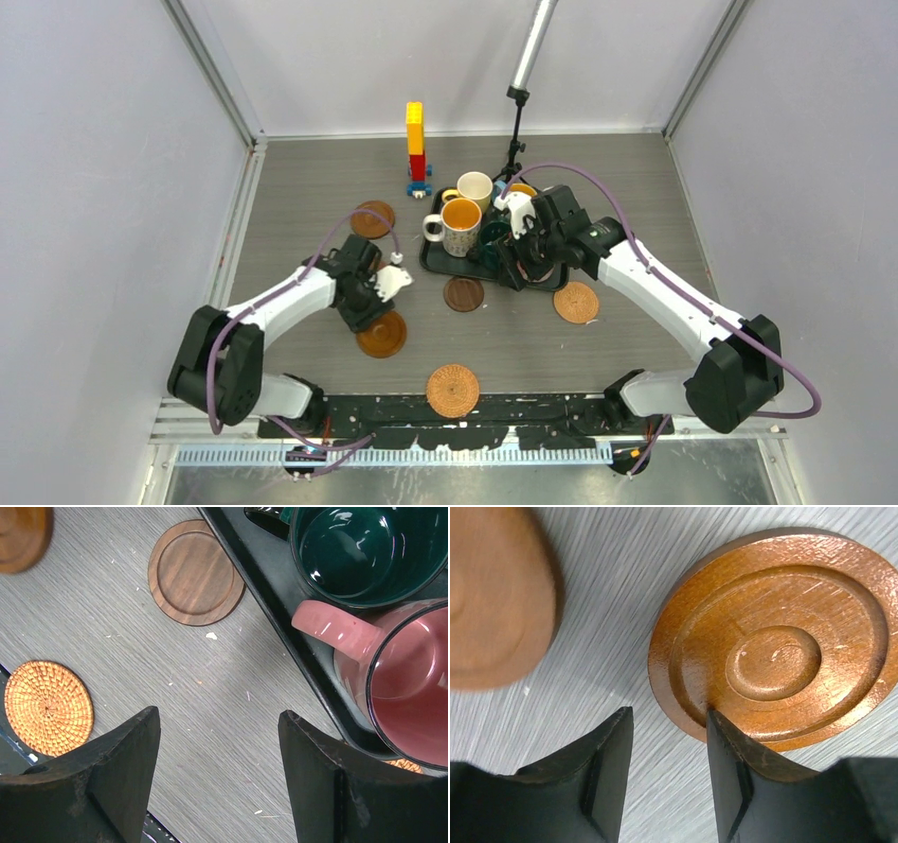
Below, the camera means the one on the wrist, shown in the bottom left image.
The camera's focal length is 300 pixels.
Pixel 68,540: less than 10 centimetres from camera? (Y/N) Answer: N
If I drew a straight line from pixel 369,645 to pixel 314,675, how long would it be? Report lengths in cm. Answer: approx. 10.8 centimetres
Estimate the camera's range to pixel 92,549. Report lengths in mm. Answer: approx. 286 millimetres
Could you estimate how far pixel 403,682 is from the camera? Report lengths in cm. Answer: approx. 24.9 centimetres
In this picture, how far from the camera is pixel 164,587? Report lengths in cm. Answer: approx. 27.6 centimetres
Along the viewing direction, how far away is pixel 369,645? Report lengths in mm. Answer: approx. 155 millimetres
